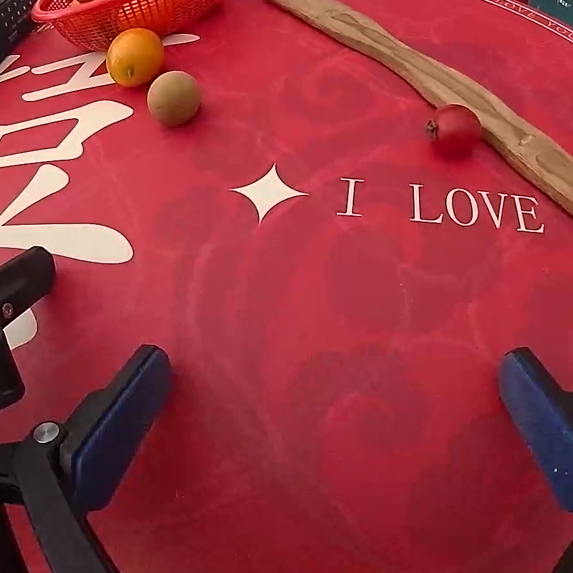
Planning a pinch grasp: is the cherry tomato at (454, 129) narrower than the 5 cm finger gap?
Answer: Yes
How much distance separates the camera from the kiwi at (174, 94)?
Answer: About 15.5 cm from the camera.
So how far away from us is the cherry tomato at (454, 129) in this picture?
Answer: Looks like 14.7 cm.
